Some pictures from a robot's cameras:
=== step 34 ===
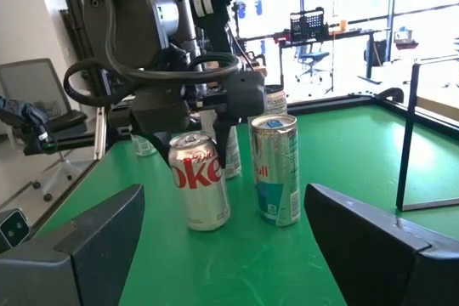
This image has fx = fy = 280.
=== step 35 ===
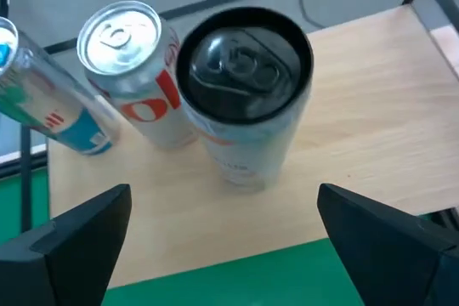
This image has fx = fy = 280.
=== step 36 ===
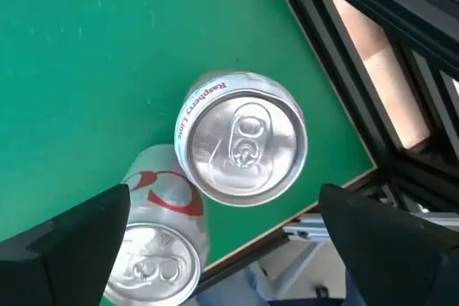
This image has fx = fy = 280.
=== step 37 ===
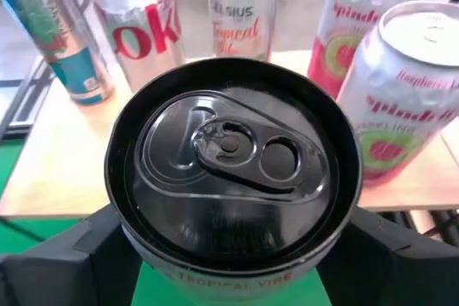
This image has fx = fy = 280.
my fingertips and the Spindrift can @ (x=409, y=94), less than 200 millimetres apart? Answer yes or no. yes
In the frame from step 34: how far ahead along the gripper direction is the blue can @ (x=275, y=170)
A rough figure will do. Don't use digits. two hundred seven millimetres
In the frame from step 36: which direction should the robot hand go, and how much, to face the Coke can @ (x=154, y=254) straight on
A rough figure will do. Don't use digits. thirty-seven millimetres left / forty-three millimetres down
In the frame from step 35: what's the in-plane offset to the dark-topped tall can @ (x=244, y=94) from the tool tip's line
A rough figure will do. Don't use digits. six millimetres right / thirty-eight millimetres up
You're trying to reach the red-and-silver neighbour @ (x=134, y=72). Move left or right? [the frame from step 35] left
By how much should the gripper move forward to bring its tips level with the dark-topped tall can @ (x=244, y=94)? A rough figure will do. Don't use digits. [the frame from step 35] seventeen millimetres
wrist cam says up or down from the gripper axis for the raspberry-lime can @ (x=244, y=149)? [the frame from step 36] up
